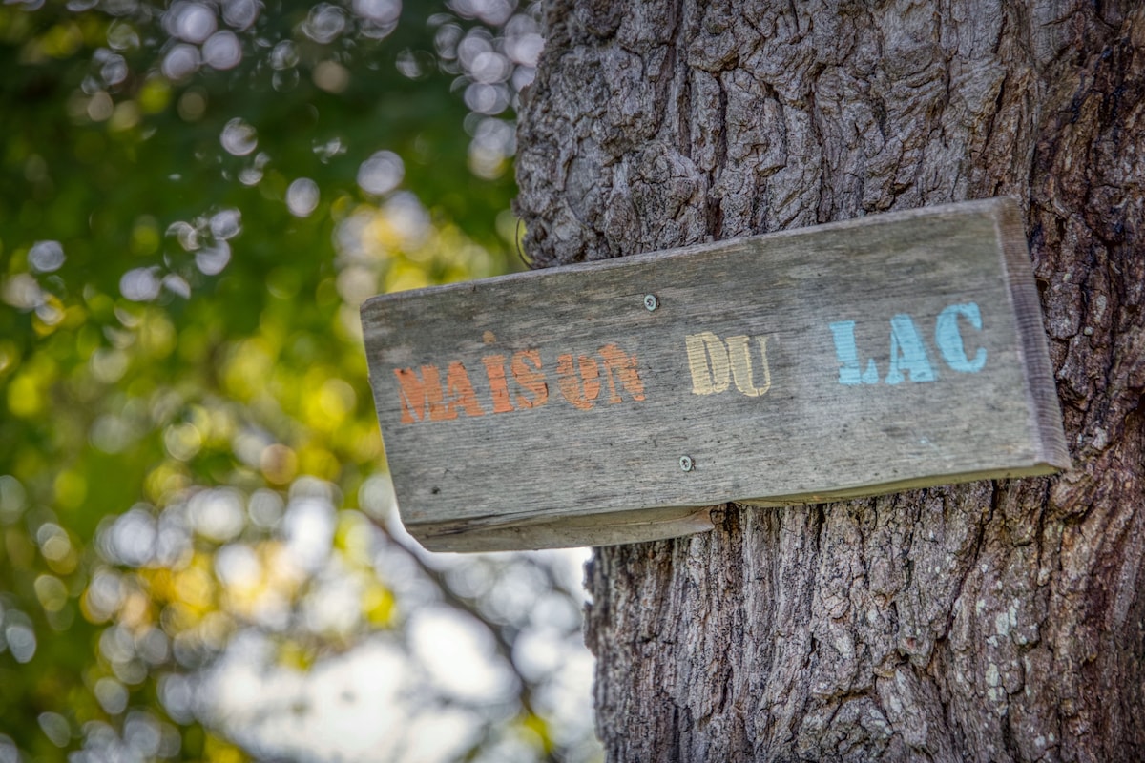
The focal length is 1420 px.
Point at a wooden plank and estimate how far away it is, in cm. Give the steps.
Pixel: (717, 382)
Opposite edges: (385, 428), (1043, 337)
Span in pixels = √((1043 - 385)² + (428 - 337)²) = 664 px
Real span ≈ 42.0 cm
Depth = focal length · real span / span in pixels = 1420 · 42.0 / 664 = 89.8 cm
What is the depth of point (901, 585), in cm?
92.6
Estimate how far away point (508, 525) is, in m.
0.97
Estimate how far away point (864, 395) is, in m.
0.86
